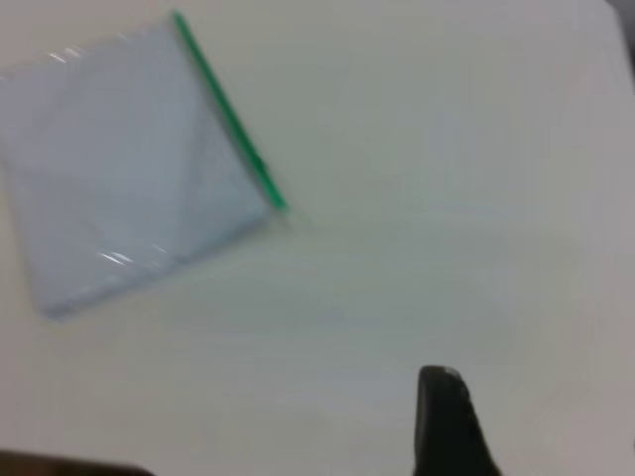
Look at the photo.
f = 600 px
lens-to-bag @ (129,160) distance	23.3 inches
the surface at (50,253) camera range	21.5 inches
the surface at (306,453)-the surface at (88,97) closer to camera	The surface at (306,453)
